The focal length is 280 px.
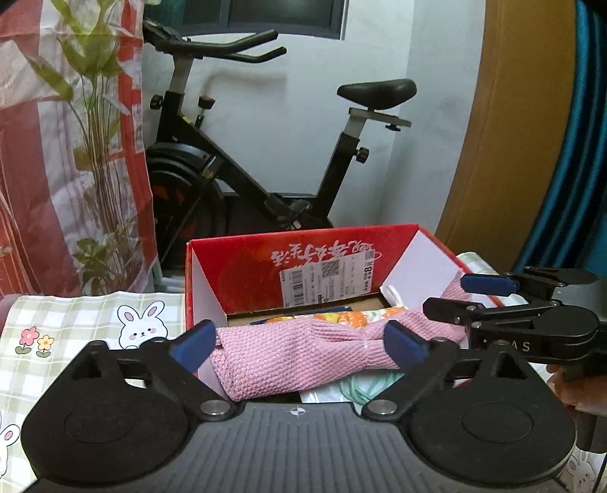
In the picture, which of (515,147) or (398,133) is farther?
(398,133)

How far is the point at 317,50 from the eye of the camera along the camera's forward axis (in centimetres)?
89.1

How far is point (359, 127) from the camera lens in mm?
812

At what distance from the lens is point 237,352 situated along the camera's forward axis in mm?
218

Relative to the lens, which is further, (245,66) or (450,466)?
(245,66)

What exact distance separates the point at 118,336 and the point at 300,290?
25.8 centimetres

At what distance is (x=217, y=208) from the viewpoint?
3.170 ft

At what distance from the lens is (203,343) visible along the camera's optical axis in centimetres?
12.5

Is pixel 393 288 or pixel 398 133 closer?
pixel 393 288

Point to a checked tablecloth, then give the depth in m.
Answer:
(68, 326), 0.304 m

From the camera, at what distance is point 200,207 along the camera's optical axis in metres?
0.952

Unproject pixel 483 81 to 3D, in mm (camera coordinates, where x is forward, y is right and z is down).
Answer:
(455, 426, -405)

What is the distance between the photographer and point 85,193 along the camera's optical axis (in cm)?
50.0

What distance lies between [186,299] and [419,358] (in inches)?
7.37

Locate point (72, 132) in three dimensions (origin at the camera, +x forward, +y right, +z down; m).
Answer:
(0.409, -0.475, -0.263)

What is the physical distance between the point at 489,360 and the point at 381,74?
1191mm

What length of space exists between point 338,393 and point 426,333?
113 millimetres

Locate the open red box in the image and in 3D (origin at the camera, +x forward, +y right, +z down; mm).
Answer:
(235, 262), at (318, -72, 6)

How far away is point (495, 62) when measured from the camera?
401 millimetres
